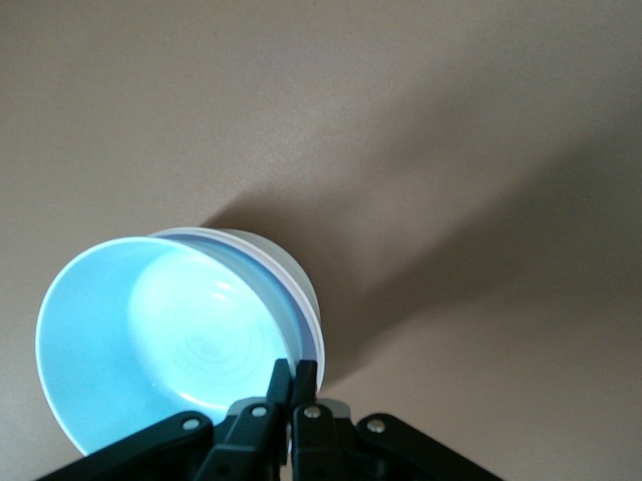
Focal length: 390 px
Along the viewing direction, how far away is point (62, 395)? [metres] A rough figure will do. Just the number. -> 0.17
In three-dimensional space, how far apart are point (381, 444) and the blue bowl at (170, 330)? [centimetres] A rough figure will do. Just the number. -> 14
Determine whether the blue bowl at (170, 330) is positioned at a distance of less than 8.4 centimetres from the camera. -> No
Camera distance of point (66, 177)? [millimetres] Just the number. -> 225
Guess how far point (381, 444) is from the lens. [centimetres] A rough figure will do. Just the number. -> 10
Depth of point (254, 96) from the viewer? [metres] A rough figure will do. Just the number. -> 0.19
